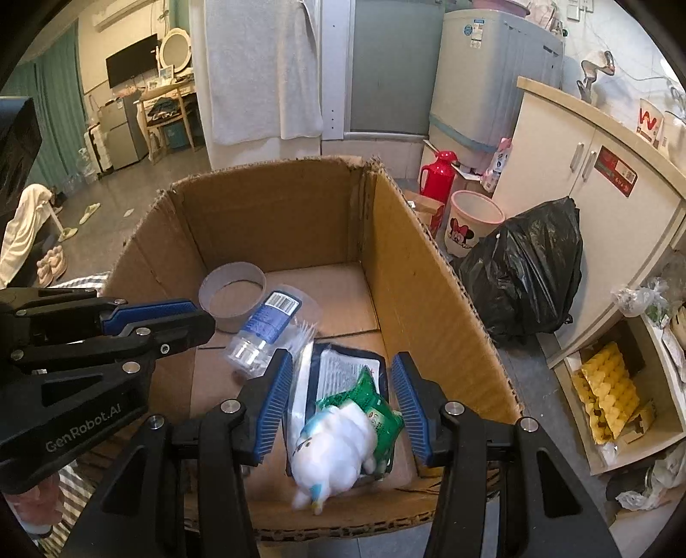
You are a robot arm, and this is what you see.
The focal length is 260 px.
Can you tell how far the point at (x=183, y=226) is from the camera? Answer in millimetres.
243 mm.
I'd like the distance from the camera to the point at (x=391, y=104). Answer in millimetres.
1133 mm.
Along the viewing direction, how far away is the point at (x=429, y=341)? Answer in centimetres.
17 cm.
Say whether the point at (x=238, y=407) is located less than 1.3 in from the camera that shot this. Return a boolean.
False
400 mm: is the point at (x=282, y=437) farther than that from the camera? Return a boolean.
False
